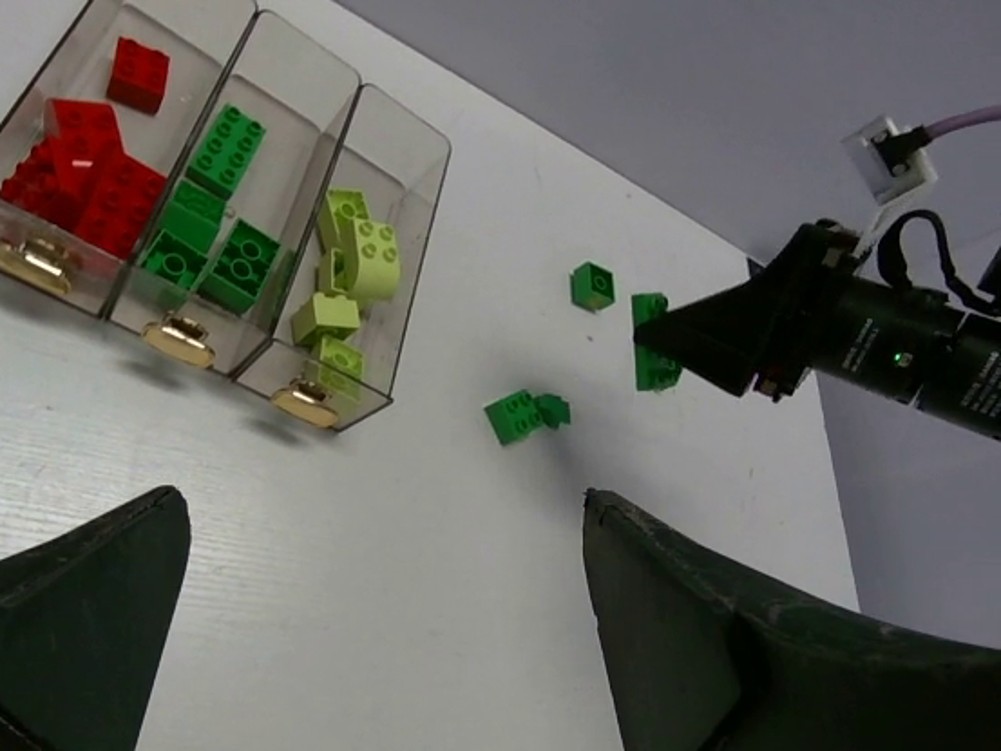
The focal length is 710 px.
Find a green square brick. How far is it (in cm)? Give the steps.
Position in the image: (592, 283)
Edge pixels: (592, 263), (592, 310)
Size in the image = 310 - 263 = 47 px
True size ~ 4.3 cm
Distance = focal length * true size / size in the image = 710 * 4.3 / 47 = 65.0 cm
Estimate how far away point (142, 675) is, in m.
0.12
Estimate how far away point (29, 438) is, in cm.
36.1
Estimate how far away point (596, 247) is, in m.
0.68
